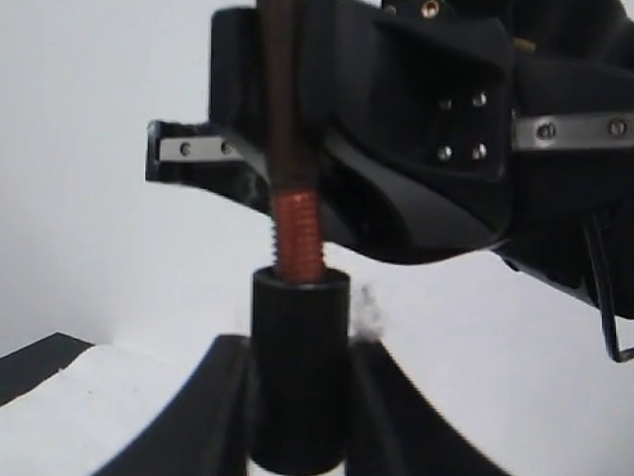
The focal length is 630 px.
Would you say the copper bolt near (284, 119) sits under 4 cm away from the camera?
No.
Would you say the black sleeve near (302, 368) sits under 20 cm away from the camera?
Yes.
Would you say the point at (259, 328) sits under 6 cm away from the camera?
No.
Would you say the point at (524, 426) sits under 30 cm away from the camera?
No.
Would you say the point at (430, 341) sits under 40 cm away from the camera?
No.
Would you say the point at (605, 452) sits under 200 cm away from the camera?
Yes.
